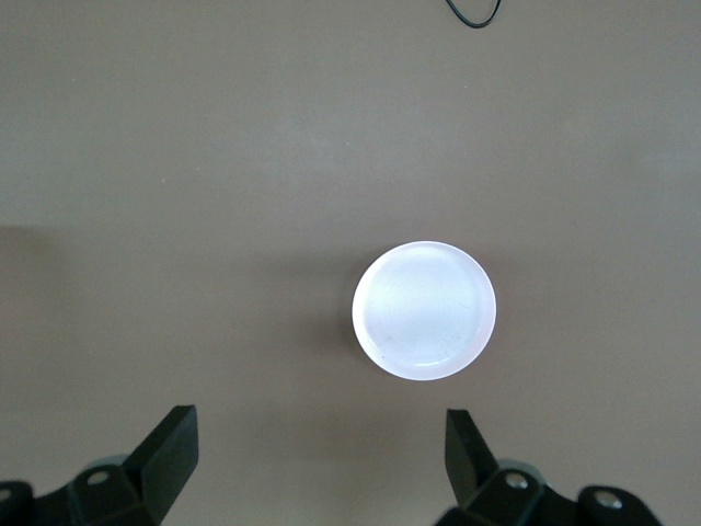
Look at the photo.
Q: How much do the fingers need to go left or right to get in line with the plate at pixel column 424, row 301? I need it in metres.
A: right: 0.109
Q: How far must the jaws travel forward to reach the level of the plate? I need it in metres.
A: 0.397
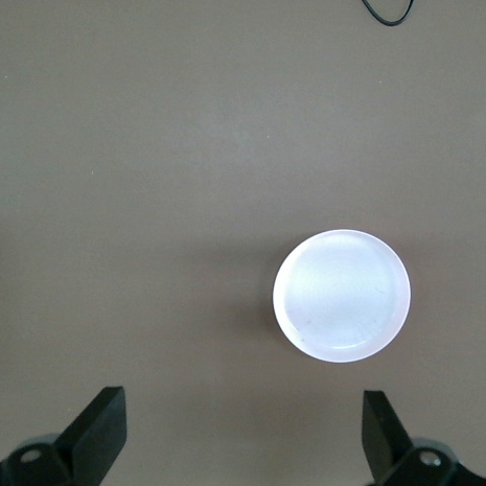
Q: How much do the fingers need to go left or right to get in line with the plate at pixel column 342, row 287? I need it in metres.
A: right: 0.109
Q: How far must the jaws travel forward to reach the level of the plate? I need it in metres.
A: 0.397
